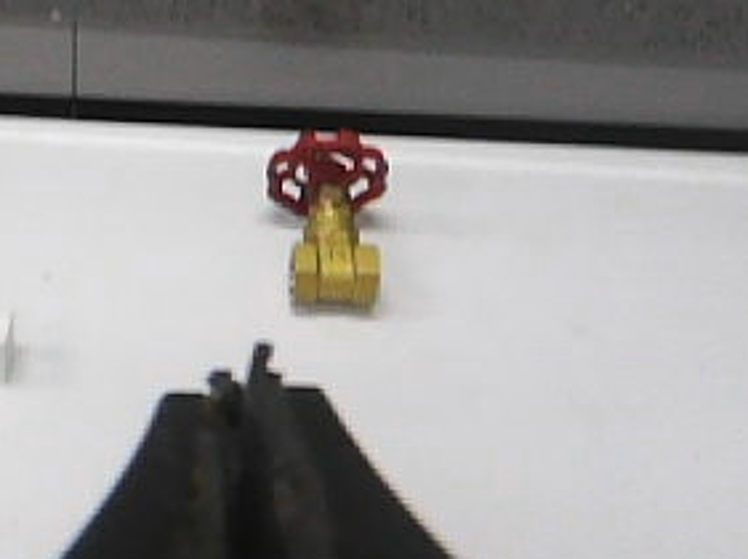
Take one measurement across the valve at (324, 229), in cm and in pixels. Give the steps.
Physical size ≈ 7.3 cm
Edges: (321, 303), (329, 132)
Size in pixels = √((329 - 321)² + (303 - 132)²) = 171 px
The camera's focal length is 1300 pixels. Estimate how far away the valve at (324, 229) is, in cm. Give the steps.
Distance from the camera = focal length · physical size / size in pixels = 1300 · 7.3 / 171 = 55.5 cm
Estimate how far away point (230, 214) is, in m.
0.56
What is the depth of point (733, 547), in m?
0.43
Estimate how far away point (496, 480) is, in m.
0.45
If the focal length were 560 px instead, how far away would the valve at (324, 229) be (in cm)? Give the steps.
Distance from the camera = focal length · physical size / size in pixels = 560 · 7.3 / 171 = 23.9 cm
